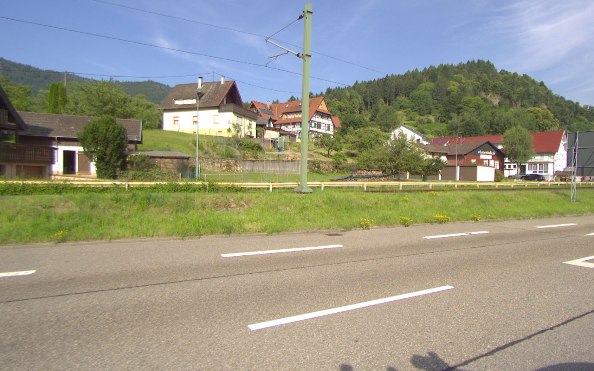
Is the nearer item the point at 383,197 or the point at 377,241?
the point at 377,241

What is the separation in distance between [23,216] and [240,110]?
5372 cm

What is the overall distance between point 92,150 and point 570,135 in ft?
115

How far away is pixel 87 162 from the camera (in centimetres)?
3139

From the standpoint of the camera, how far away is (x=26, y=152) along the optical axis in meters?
24.7

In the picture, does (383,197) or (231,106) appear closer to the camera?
(383,197)

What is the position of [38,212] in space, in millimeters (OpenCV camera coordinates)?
(-5944, 591, 8159)

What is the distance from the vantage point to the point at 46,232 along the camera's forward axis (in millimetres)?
7505

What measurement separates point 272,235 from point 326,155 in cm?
4852

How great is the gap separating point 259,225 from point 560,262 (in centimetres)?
684

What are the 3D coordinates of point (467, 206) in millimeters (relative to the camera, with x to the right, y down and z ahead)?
(7504, 885, 15038)

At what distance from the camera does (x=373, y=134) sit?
5858cm

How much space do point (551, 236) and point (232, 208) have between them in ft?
29.7

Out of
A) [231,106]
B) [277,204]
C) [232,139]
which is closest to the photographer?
[277,204]

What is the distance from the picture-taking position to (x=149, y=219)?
8.93 m

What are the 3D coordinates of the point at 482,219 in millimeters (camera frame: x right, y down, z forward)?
(7152, 1245, 13141)

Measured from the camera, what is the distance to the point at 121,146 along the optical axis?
29075mm

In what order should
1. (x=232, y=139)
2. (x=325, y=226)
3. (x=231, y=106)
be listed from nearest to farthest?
(x=325, y=226), (x=232, y=139), (x=231, y=106)

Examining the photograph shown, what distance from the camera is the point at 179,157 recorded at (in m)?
33.8

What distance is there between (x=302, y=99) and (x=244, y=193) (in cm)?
438

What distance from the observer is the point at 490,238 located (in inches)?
335

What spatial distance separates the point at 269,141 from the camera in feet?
174

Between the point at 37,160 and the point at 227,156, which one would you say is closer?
the point at 37,160
